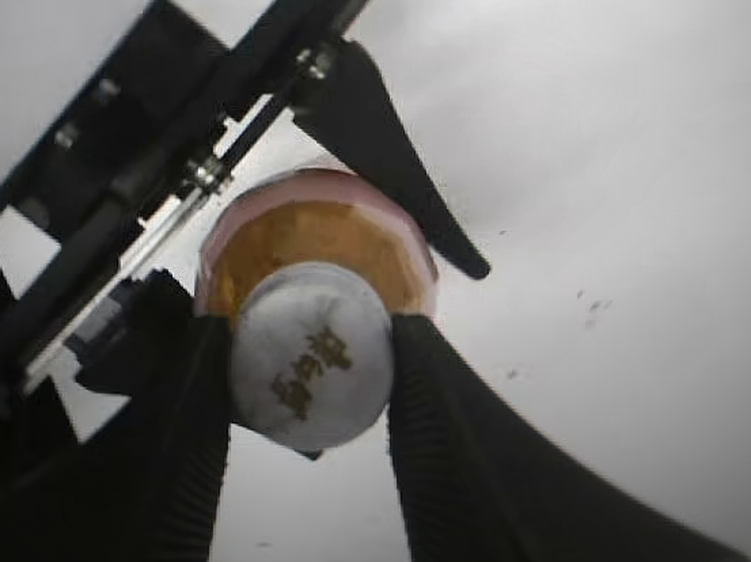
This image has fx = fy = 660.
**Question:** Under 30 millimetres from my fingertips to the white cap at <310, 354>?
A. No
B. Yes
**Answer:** B

